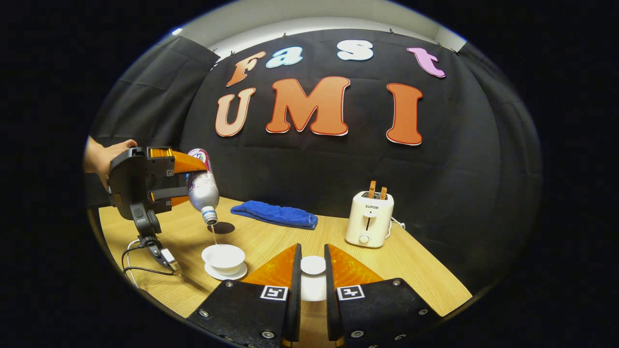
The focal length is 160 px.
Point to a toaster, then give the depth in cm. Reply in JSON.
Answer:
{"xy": [369, 219], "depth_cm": 37.6}

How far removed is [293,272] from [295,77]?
2.690 feet

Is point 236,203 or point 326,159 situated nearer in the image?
point 326,159

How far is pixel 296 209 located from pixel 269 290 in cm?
59.1

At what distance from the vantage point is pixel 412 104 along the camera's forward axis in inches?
17.14

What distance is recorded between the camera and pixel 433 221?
0.467 metres

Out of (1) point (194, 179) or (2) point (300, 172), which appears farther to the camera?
(2) point (300, 172)

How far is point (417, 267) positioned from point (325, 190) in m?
0.474

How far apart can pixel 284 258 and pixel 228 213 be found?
1.895 ft

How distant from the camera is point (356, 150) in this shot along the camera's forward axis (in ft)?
1.836

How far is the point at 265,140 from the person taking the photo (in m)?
0.681

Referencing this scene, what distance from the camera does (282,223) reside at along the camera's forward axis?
1.763ft

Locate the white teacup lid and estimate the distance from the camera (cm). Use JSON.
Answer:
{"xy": [313, 266], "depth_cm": 10.8}

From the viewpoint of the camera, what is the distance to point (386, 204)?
1.176ft

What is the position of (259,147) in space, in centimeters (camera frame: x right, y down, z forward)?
(-24.0, -16.4, 69.4)

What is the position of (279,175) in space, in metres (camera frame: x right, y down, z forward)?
(-0.141, -0.012, 0.684)

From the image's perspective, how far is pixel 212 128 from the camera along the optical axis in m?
0.785

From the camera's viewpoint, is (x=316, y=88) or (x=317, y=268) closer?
(x=317, y=268)

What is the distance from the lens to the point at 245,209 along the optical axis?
58.7 centimetres
